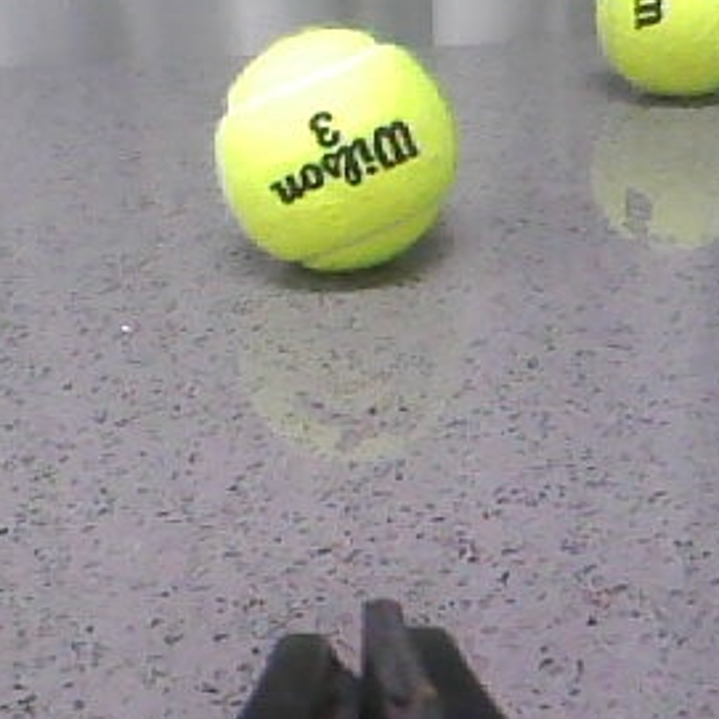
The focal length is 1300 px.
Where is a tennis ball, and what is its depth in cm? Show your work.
Position in the image: (338, 141)
Edge pixels: (216, 149), (455, 149)
Size in the image = 455 − 216 = 239 px
Physical size ≈ 6.6 cm
Depth = focal length × physical size / size in the image = 1300 × 6.6 / 239 = 35.9 cm
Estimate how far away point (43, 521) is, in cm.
27.1
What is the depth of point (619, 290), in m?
0.359
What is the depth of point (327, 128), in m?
0.346
